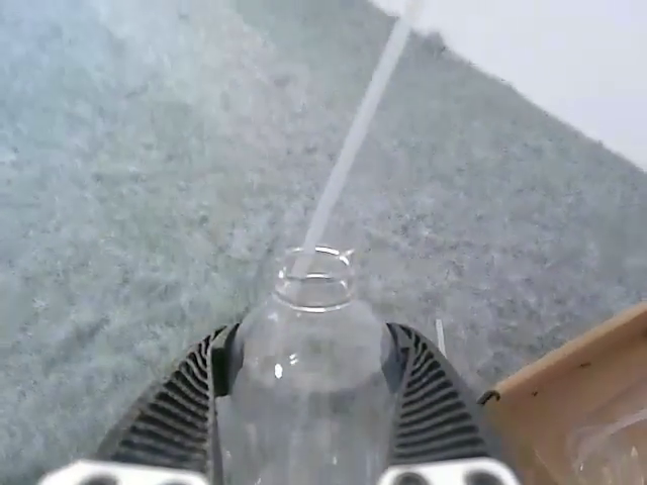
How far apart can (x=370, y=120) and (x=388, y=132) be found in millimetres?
18

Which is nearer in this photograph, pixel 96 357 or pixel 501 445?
pixel 501 445

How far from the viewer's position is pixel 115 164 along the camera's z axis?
11.59 inches

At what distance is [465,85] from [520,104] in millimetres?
50

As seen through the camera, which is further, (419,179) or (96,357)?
(419,179)

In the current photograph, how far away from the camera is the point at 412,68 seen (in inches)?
15.91

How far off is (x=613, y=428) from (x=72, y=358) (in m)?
0.270

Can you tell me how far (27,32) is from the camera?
367mm

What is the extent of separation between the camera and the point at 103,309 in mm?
235

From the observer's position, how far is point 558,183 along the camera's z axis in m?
0.344

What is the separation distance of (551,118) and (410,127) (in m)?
0.137

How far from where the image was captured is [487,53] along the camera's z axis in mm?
421

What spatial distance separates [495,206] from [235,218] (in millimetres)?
178

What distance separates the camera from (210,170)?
0.987 ft

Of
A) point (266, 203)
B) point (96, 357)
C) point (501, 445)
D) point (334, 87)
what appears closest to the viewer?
point (501, 445)

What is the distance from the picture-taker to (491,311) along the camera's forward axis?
0.869 ft

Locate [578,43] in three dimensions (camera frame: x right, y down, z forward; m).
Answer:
(0.196, -0.159, 0.364)

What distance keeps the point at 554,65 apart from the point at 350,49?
0.570 ft

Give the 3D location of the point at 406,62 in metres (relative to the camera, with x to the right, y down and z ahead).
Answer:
(0.066, -0.162, 0.408)

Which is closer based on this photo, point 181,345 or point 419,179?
point 181,345

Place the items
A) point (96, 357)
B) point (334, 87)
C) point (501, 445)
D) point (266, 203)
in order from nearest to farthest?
1. point (501, 445)
2. point (96, 357)
3. point (266, 203)
4. point (334, 87)

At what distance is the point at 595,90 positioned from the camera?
1.211ft

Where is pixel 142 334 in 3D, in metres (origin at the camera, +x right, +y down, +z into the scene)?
(-0.096, 0.046, 0.230)
